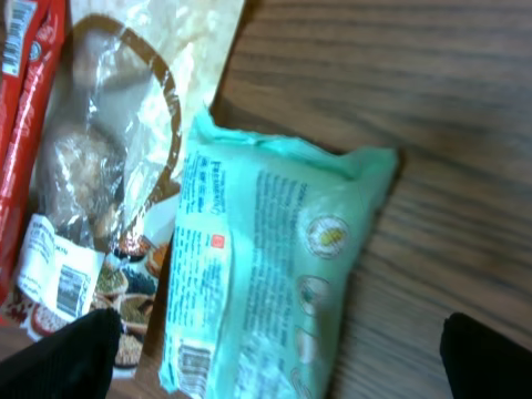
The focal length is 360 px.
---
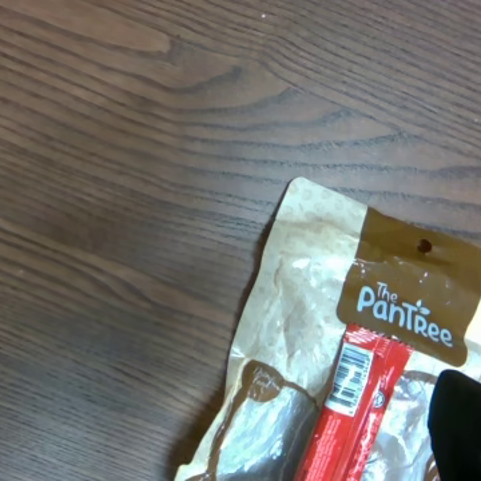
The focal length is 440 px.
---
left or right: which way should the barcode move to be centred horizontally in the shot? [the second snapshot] left
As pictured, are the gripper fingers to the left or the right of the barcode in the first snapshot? right
